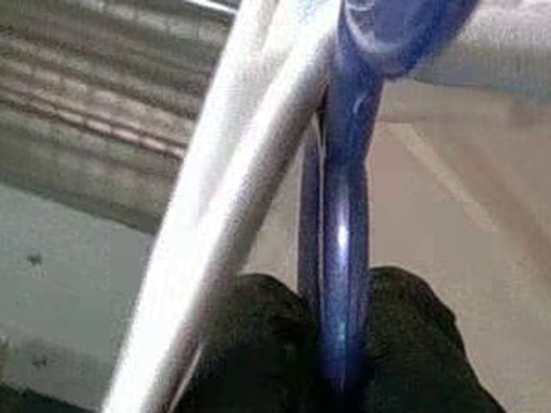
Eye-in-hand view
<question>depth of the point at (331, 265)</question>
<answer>I'd say 7.3 cm.</answer>
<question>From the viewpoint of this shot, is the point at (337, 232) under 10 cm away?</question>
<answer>yes</answer>
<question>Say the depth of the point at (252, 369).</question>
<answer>It's 6.7 cm away.</answer>
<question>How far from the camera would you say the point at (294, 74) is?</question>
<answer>I'd estimate 7.9 cm.</answer>
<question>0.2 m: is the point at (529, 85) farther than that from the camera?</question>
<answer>no</answer>
